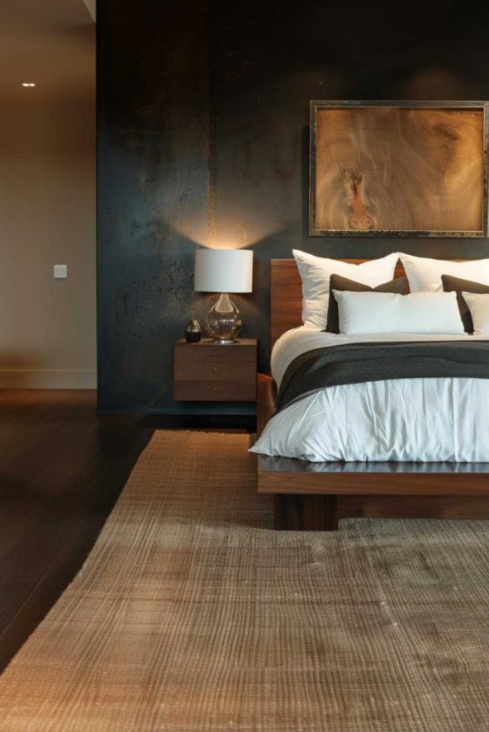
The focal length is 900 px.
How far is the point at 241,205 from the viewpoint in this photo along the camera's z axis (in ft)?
20.2

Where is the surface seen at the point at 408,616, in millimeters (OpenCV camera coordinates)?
(450, 686, 2477)

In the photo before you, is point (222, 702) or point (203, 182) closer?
point (222, 702)

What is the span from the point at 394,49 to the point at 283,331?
2.06 m

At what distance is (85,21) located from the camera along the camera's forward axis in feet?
20.5

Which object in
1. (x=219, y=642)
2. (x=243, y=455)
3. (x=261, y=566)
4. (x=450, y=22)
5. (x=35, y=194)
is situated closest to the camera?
(x=219, y=642)

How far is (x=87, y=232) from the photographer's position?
7.95 m

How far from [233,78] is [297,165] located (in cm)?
73

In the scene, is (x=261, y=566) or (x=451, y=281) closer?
(x=261, y=566)

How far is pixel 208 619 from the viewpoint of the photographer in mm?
2461

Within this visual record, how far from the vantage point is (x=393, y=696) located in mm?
2000

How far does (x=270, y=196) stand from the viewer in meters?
6.13

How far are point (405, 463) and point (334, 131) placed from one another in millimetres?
3309

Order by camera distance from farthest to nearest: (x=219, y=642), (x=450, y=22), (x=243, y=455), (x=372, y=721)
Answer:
(x=450, y=22) > (x=243, y=455) > (x=219, y=642) > (x=372, y=721)

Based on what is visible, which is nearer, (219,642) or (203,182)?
(219,642)

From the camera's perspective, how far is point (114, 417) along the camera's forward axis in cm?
609

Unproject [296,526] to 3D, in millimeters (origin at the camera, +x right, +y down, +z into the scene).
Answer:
(195, 596, 3351)

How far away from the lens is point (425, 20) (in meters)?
6.01

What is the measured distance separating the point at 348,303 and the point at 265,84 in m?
1.89

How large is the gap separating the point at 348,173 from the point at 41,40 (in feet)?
8.21

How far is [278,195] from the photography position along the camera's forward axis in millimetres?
6123

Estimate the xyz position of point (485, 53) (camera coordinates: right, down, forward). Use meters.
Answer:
(1.63, -2.12, 6.01)

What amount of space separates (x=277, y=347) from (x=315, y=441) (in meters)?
2.16
